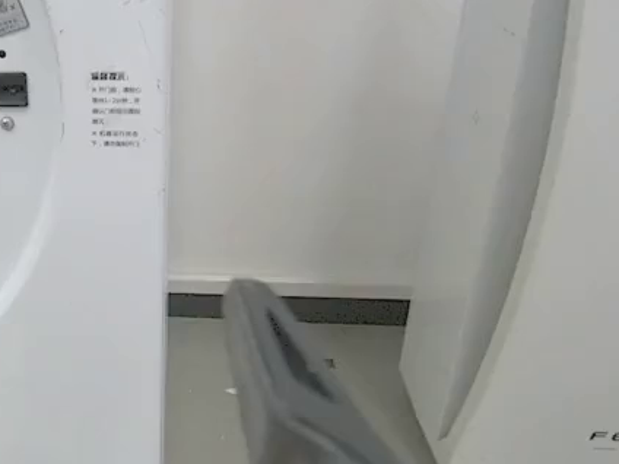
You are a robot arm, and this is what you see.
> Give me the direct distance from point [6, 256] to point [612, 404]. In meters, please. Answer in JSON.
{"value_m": 0.585}
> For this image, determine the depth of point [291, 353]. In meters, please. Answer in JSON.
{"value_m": 0.101}
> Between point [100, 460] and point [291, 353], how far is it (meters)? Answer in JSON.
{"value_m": 0.488}
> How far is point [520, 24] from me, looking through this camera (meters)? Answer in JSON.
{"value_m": 0.661}
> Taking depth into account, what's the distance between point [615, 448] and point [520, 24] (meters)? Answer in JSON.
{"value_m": 0.424}
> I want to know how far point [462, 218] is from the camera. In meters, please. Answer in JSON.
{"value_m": 0.788}
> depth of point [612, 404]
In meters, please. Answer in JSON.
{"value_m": 0.778}
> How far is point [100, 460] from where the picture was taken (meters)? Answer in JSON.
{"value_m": 0.535}
